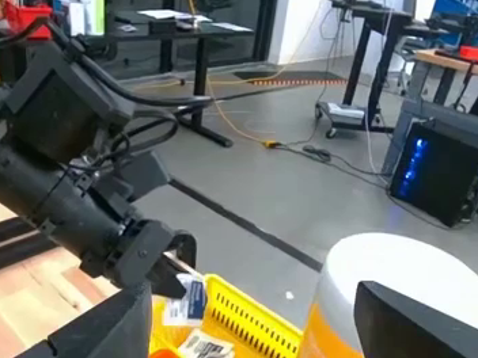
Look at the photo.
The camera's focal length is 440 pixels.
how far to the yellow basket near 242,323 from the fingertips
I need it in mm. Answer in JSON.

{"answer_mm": 391}

